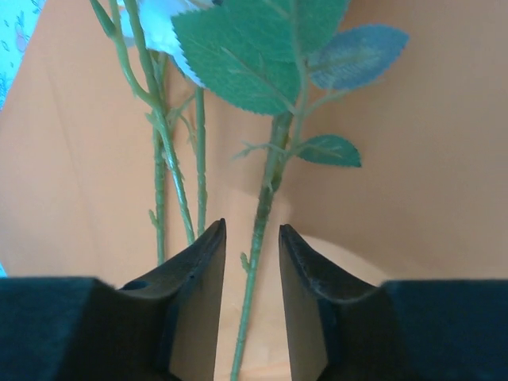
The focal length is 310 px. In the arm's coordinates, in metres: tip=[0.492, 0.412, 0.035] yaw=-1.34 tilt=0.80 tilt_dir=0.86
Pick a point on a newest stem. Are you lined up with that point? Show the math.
Newest stem: at (262, 214)
Where the gripper would land if it went straight down: (262, 222)
Error right in the image ≈ 0.000 m
Error up in the image ≈ 0.004 m
Image right, in the arm's axes = (cos(yaw), sin(yaw)) = (cos(-1.34), sin(-1.34)) = (0.229, -0.973)
Image up, in the arm's axes = (-sin(yaw), cos(yaw)) = (0.973, 0.229)
Move = error right * image right + error up * image up = 0.000 * (0.229, -0.973) + 0.004 * (0.973, 0.229) = (0.004, 0.001) m
Target = tip + move = (0.492, 0.412) + (0.004, 0.001) = (0.496, 0.413) m
Length of the move = sqrt(0.004^2 + 0.001^2) = 0.004 m
Lined up (within 0.02 m)? 0.004 < 0.02, so yes
